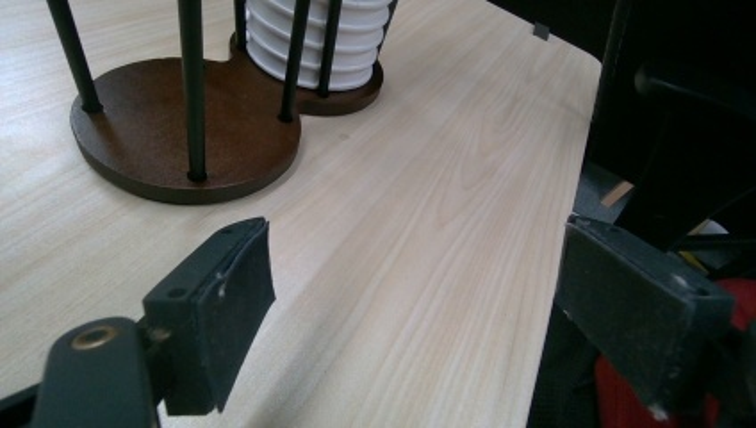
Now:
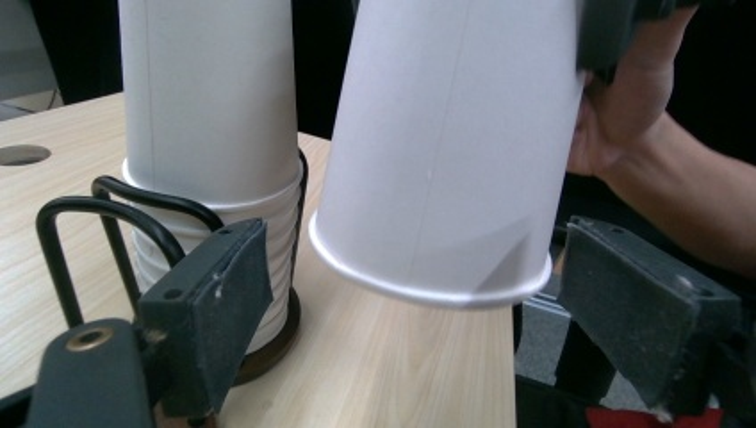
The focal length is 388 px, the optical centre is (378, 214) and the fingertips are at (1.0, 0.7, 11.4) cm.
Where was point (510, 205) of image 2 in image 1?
out of view
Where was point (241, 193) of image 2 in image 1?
out of view
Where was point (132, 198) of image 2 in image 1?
out of view
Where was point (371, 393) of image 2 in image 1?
[440, 158]
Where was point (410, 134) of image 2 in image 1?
out of view
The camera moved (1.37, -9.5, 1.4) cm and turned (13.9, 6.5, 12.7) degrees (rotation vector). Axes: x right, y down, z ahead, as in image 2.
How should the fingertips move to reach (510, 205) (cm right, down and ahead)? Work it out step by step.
In image 1: out of view, so can't triangulate
Estimated depth: about 10.2 cm
Right of the camera = (x - centre x) * depth / focal length = (510 - 378) * 10.2 / 388 = 3.5 cm
Down from the camera = (y - centre y) * depth / focal length = (205 - 214) * 10.2 / 388 = -0.2 cm
Offset = (right, down, depth) - fingertips = (3.5, -0.2, 10.2) - (1.0, 0.7, 11.4) = (2.5, -0.9, -1.2) cm
Between the fingers? maybe
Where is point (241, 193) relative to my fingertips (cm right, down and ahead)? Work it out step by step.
In image 1: out of view, so can't triangulate
Estimated depth: about 17.7 cm
Right of the camera = (x - centre x) * depth / focal length = (241 - 378) * 17.7 / 388 = -6.2 cm
Down from the camera = (y - centre y) * depth / focal length = (193 - 214) * 17.7 / 388 = -1.0 cm
Offset = (right, down, depth) - fingertips = (-6.2, -1.0, 17.7) - (1.0, 0.7, 11.4) = (-7.2, -1.7, 6.3) cm
Between the fingers? no
